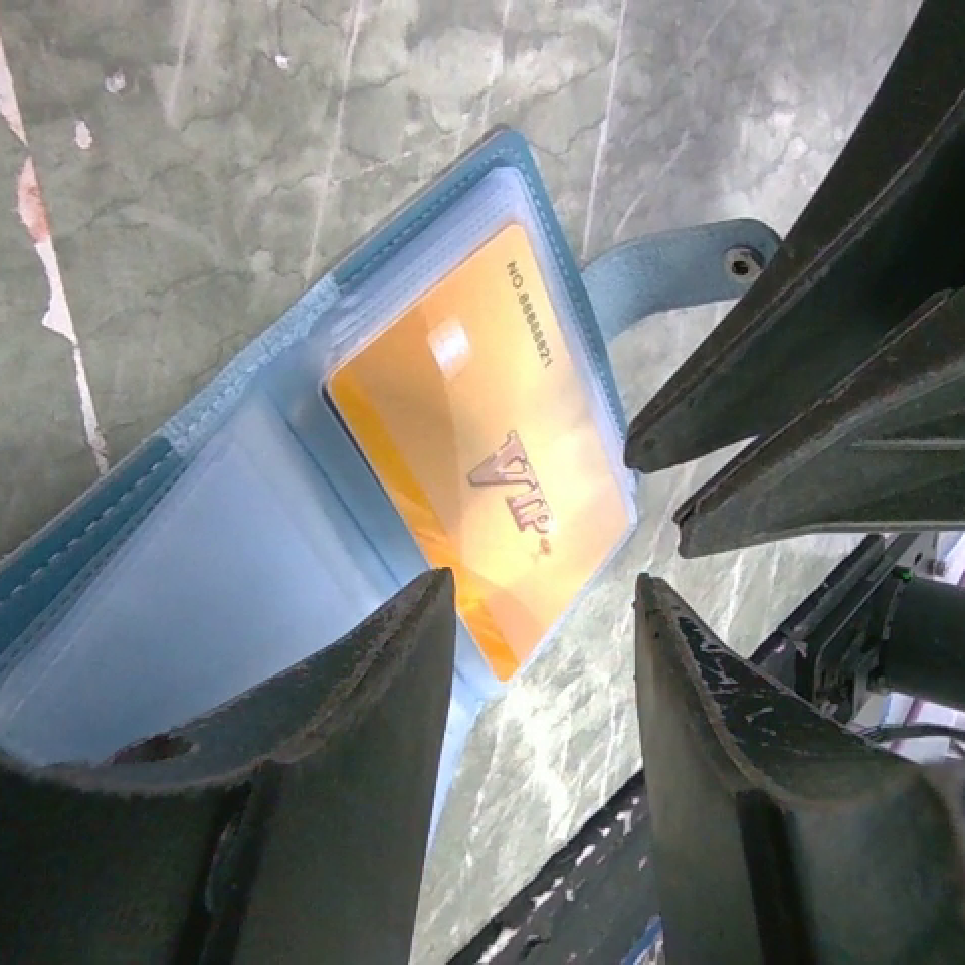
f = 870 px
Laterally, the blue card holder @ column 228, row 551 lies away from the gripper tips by 5 cm to the left.
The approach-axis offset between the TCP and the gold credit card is 4 cm.
